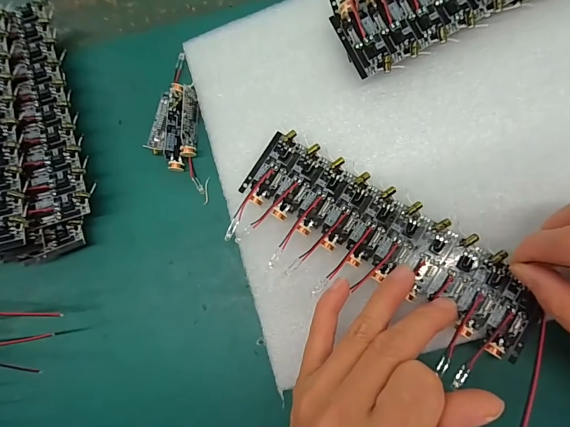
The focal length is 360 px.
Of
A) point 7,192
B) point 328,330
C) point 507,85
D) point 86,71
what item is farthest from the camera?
point 86,71

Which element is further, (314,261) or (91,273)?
(91,273)

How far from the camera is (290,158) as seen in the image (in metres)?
0.203

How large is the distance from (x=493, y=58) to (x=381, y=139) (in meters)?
0.074

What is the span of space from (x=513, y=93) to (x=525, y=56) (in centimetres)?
2.2

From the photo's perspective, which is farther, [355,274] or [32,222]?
[32,222]

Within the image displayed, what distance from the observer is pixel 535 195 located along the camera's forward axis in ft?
0.600

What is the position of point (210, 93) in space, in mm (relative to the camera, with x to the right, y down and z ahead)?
(-46, -75, 221)

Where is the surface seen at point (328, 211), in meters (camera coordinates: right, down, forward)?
(0.024, -0.001, 0.196)

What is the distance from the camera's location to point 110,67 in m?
0.248

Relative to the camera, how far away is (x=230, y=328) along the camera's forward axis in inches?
8.34

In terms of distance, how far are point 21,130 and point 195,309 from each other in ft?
0.520

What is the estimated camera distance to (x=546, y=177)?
18.4 centimetres

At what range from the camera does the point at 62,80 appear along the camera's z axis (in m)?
0.238

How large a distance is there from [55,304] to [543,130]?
305 millimetres

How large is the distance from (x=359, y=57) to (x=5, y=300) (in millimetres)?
273

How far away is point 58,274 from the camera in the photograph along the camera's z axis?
232mm

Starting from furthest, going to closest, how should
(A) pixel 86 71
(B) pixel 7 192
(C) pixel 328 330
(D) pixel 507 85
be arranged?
1. (A) pixel 86 71
2. (B) pixel 7 192
3. (D) pixel 507 85
4. (C) pixel 328 330

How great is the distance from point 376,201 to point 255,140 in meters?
0.079

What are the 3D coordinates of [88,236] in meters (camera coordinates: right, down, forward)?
(-0.126, 0.014, 0.228)

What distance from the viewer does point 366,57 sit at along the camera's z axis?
196 mm

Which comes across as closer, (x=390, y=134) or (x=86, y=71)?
(x=390, y=134)

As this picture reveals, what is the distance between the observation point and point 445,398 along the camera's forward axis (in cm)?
13.2
